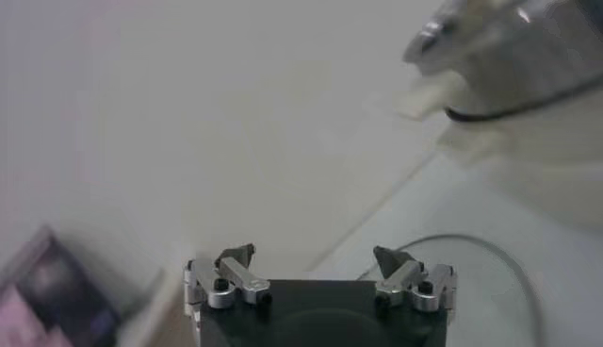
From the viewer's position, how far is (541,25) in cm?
17.9

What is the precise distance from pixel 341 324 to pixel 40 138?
719 millimetres

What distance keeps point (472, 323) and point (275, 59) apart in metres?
0.494

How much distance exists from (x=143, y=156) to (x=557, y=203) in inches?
25.17

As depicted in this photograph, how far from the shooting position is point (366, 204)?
628mm

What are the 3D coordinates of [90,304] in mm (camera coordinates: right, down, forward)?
(-419, 255, 606)

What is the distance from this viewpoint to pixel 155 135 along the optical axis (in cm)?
59.9

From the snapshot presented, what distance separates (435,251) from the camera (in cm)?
40.9

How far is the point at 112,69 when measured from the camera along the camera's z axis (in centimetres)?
57.2

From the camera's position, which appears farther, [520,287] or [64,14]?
[64,14]

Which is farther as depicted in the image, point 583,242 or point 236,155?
point 236,155

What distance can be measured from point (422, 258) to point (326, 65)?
1.205 ft

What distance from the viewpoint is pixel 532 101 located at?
0.210 meters

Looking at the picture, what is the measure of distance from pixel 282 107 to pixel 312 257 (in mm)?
316

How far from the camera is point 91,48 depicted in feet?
1.849

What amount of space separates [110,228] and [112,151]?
6.40 inches

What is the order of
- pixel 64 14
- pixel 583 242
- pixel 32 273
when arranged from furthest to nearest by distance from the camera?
pixel 32 273
pixel 64 14
pixel 583 242

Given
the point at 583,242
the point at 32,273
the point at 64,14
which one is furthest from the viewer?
the point at 32,273

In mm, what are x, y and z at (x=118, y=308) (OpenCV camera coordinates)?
(-399, 289, 663)

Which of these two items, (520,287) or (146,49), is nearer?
(520,287)

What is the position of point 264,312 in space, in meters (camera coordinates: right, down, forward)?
(-0.018, 0.063, 0.142)

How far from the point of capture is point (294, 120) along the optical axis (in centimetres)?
59.2

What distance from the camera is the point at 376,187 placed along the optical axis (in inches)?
24.44
